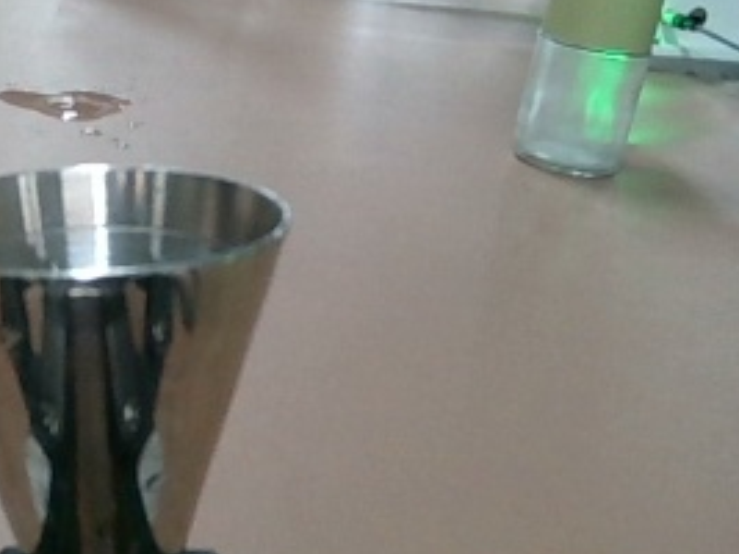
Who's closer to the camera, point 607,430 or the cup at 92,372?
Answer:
cup at 92,372
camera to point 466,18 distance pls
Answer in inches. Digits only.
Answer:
50.3
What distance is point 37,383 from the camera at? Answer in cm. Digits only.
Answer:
10.9
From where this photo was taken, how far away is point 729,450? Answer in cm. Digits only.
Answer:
44.1
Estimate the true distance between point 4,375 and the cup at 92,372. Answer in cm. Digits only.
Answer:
1.0
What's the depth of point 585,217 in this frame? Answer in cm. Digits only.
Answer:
67.2
